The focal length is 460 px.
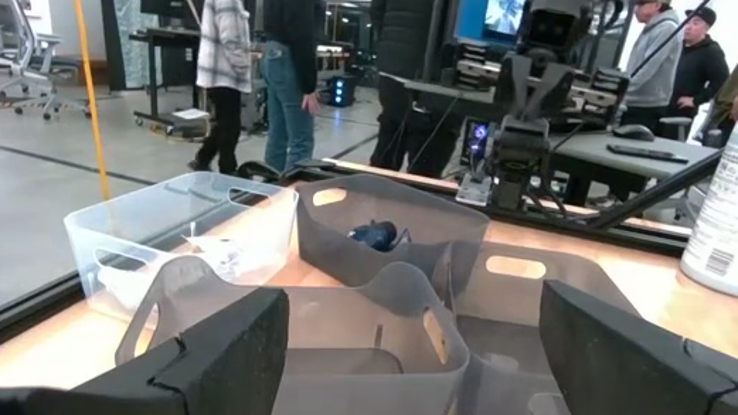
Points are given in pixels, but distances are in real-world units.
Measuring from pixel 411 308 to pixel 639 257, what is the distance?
476 mm

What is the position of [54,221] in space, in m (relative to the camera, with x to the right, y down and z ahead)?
(-1.715, 0.078, 2.486)

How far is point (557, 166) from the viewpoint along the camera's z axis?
114.9cm

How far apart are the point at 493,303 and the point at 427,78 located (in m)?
1.002

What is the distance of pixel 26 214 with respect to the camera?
2522 mm

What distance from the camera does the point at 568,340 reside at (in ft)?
0.299

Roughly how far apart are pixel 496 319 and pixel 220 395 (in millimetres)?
430

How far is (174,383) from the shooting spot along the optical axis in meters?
0.060

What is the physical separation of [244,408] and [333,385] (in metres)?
0.184

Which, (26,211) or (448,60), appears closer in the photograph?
(448,60)

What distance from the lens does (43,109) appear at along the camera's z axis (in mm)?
4722

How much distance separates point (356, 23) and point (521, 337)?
4693 millimetres

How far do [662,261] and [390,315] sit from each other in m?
0.504

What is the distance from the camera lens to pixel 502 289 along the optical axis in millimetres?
452

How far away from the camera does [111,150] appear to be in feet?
12.103

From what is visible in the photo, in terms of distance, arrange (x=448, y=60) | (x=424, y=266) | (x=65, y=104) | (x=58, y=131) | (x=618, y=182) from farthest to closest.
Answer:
(x=65, y=104) → (x=58, y=131) → (x=448, y=60) → (x=618, y=182) → (x=424, y=266)

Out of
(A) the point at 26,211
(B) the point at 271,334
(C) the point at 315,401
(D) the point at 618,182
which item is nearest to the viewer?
(B) the point at 271,334

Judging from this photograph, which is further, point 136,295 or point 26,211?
point 26,211

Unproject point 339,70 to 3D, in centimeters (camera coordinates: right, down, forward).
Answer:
(-31.3, -145.1, 487.7)

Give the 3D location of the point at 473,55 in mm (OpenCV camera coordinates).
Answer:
(119, -172, 523)

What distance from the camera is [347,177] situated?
0.611 m

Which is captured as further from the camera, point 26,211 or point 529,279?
point 26,211

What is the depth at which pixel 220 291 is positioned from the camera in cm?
35.5
